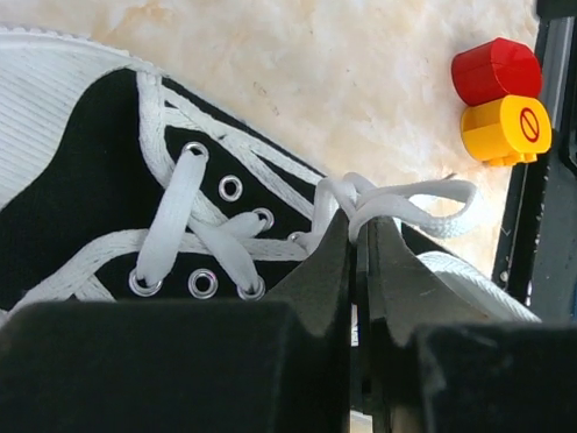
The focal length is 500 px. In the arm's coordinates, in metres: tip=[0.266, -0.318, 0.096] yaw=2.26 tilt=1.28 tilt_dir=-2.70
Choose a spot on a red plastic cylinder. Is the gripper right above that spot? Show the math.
Red plastic cylinder: at (498, 69)
Spot straight below the gripper: (302, 232)
Offset right in the picture ≈ 0.156 m
Offset up in the picture ≈ 0.124 m
Picture right, in the arm's axes = (cos(yaw), sin(yaw)) = (cos(2.26), sin(2.26)) = (-0.636, 0.772)
Picture up, in the arm's axes = (-sin(yaw), cos(yaw)) = (-0.772, -0.636)
Move = offset right × picture right + offset up × picture up = 0.156 × (-0.636, 0.772) + 0.124 × (-0.772, -0.636) = (-0.195, 0.042) m
Goal = tip + move = (0.266, -0.318) + (-0.195, 0.042) = (0.071, -0.276) m
Length of the move = √((-0.195)² + 0.042²) = 0.199 m
Lined up (within 0.02 m)? 0.199 ≥ 0.02, so no
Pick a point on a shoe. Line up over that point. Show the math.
Shoe: at (52, 162)
Spot straight below the gripper: (302, 232)
Offset right in the picture ≈ -0.077 m
Offset up in the picture ≈ 0.012 m
Picture right, in the arm's axes = (cos(yaw), sin(yaw)) = (cos(2.26), sin(2.26)) = (-0.636, 0.772)
Picture up, in the arm's axes = (-sin(yaw), cos(yaw)) = (-0.772, -0.636)
Move = offset right × picture right + offset up × picture up = -0.077 × (-0.636, 0.772) + 0.012 × (-0.772, -0.636) = (0.040, -0.067) m
Goal = tip + move = (0.266, -0.318) + (0.040, -0.067) = (0.306, -0.385) m
Length of the move = √(0.040² + (-0.067)²) = 0.078 m
Lined up to begin with (within 0.02 m)? 0.078 ≥ 0.02, so no
